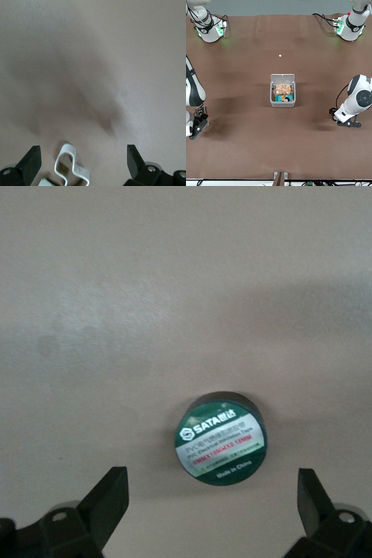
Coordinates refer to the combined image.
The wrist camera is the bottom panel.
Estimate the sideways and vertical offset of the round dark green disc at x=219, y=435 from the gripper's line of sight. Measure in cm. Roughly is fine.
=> right: 0 cm, up: 3 cm
